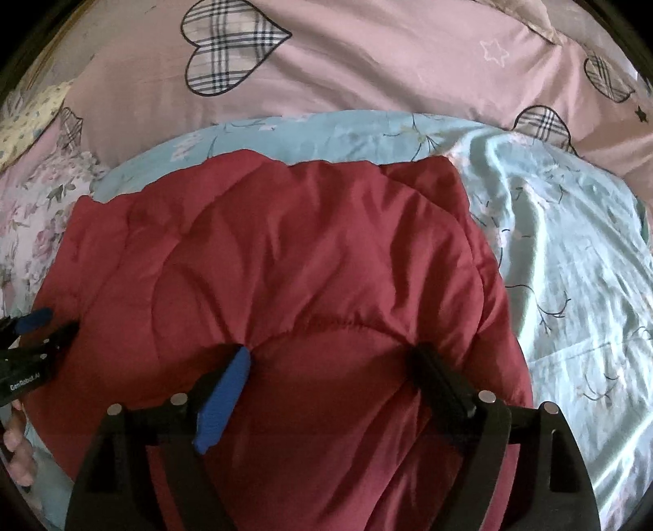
**Question:** I want to know how far the surface at (456, 263) is from the camera. Give it in m.
**Answer:** 0.113 metres.

**Question:** camera to the surface at (463, 92) distance pls
Give it in m.
**Answer:** 0.285 metres.

**Question:** The surface at (438, 222) and the surface at (456, 263): distance? Give it in m.
**Answer:** 0.028 metres.

**Question:** How far does the surface at (505, 298) sit from the surface at (463, 92)? Give it in m.
**Answer:** 0.383 metres.

